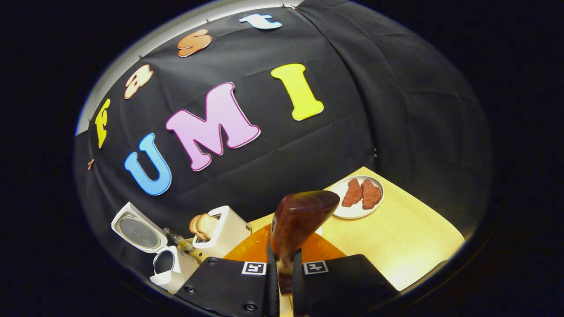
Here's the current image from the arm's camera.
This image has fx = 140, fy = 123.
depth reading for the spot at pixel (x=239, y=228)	43.6 centimeters
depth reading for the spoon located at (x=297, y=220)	6.2 centimeters
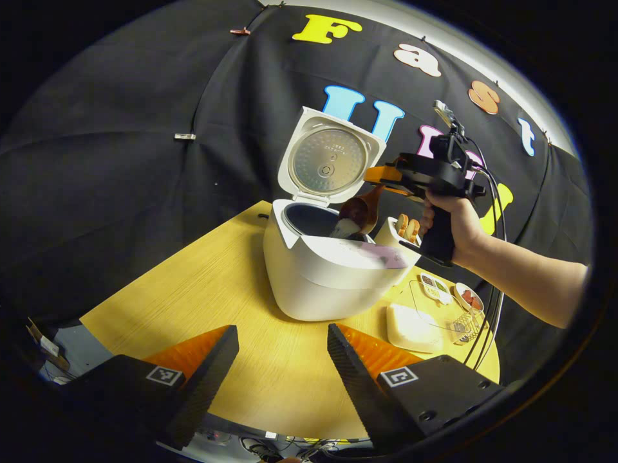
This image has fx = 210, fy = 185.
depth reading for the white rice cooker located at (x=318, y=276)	27.8 centimeters
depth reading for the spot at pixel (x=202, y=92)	58.0 centimeters
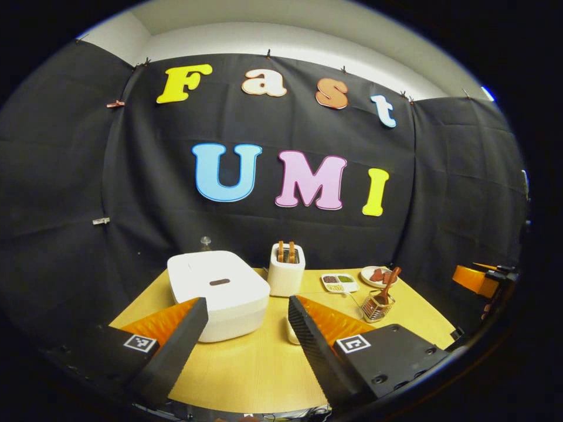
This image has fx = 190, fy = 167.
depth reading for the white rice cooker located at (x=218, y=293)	35.9 centimeters
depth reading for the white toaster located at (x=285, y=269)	60.8 centimeters
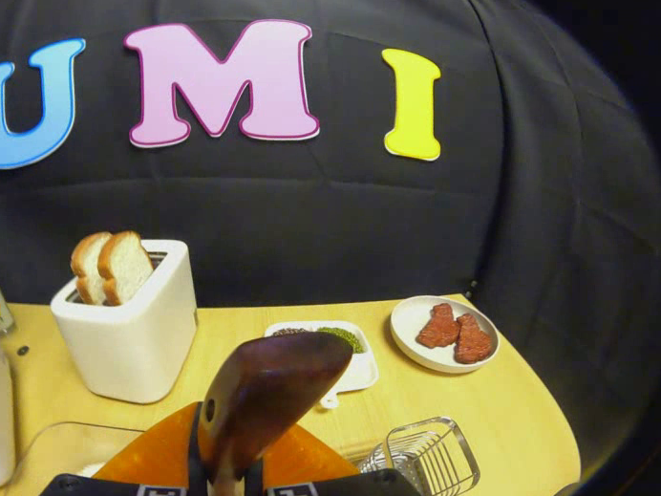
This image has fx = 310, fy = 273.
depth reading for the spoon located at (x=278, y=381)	5.9 centimeters
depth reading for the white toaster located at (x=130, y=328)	23.7 centimeters
